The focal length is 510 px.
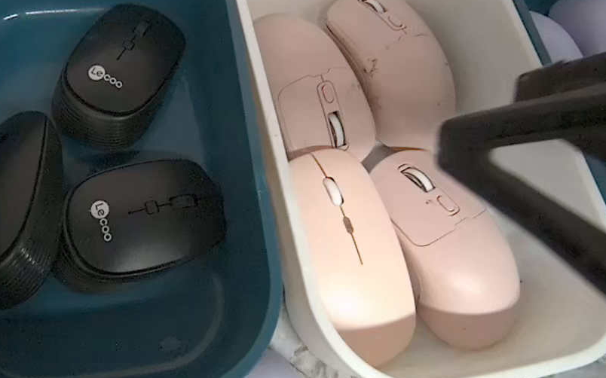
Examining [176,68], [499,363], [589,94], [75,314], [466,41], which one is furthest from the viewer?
[466,41]

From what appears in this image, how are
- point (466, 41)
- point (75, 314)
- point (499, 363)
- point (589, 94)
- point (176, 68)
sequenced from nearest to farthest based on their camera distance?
point (589, 94)
point (75, 314)
point (499, 363)
point (176, 68)
point (466, 41)

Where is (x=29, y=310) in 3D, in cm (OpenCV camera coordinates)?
(-14.1, 6.0, 23.9)

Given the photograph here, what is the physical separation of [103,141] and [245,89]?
0.278ft

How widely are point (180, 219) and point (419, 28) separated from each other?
0.619 feet

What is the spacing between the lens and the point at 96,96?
25.9 cm

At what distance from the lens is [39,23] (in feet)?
0.950

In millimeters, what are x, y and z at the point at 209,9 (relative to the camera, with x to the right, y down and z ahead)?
(-55, -97, 287)

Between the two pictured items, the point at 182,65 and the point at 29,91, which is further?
the point at 182,65

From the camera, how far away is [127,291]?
260 millimetres

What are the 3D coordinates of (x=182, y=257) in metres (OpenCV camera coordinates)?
(-0.063, 0.033, 0.255)

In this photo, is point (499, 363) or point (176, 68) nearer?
point (499, 363)

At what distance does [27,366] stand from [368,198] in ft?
0.639

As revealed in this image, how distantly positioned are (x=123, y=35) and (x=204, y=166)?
0.282 ft

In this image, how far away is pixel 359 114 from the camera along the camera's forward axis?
0.313 metres

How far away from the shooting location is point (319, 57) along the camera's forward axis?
30.6 centimetres

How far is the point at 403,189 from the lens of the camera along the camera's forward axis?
0.304m

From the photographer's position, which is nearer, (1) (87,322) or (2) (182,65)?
(1) (87,322)

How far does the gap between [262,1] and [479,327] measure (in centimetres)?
21.4

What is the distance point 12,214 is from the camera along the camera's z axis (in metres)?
0.210

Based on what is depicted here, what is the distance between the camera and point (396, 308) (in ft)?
0.935

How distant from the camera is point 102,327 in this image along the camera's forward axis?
25.0cm

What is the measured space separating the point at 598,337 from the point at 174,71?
0.801ft
